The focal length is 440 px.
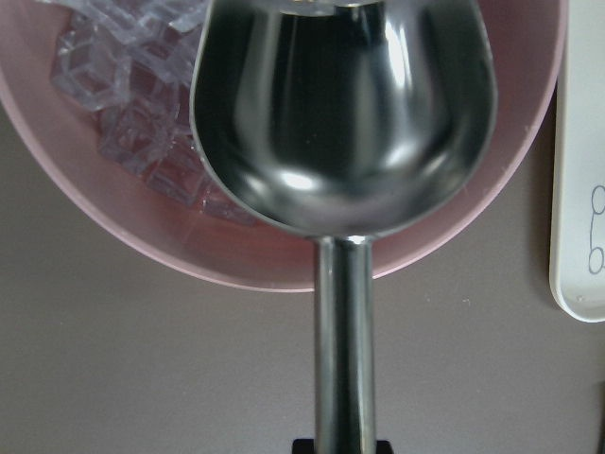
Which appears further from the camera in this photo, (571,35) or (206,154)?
(571,35)

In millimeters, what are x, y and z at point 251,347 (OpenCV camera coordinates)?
(-31, 72, 259)

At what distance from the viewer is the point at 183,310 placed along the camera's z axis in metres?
0.248

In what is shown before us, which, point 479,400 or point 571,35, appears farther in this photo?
point 479,400

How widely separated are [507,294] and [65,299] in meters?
0.267

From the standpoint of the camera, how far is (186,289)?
0.810 feet

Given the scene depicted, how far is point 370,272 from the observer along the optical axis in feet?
0.353

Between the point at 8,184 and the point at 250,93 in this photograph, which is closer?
the point at 250,93

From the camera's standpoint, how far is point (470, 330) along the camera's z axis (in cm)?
28.7

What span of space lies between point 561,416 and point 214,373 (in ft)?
0.816

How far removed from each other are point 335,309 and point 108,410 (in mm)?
206

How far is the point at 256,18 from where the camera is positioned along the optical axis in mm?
106

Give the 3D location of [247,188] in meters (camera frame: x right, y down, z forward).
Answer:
(-0.015, -0.010, 0.115)

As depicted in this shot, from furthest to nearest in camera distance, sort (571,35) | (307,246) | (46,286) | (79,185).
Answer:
(571,35) > (46,286) > (307,246) > (79,185)

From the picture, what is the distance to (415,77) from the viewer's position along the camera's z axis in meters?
0.107

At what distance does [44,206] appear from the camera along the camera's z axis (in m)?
0.226

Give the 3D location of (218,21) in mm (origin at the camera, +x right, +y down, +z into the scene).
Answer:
(-22, -53, 113)

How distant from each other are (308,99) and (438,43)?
0.117 feet

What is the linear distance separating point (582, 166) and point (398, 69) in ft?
0.779

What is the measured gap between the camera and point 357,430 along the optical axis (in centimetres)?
9.9

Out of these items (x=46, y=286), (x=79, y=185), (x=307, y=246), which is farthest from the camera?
(x=46, y=286)

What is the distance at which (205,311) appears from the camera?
25.1 cm

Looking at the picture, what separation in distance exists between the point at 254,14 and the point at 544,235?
25.4cm
